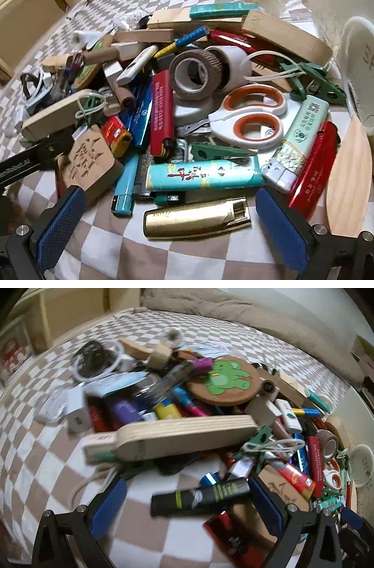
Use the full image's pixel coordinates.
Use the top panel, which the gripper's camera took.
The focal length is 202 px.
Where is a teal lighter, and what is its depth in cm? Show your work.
Location: (202, 175)
Endpoints: (202, 161), (204, 189)
Span in pixels = sqrt((204 - 202)^2 + (189 - 161)^2) = 28 px
Actual span: about 1.9 cm
Depth = focal length * actual span / span in pixels = 202 * 1.9 / 28 = 13.7 cm
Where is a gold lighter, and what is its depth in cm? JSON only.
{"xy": [197, 219], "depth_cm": 12.0}
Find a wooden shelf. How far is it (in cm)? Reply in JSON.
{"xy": [17, 19], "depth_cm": 69.1}
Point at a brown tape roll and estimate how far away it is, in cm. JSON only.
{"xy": [196, 71], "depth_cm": 17.3}
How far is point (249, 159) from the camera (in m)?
0.126
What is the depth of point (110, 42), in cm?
24.7
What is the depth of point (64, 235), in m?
0.078
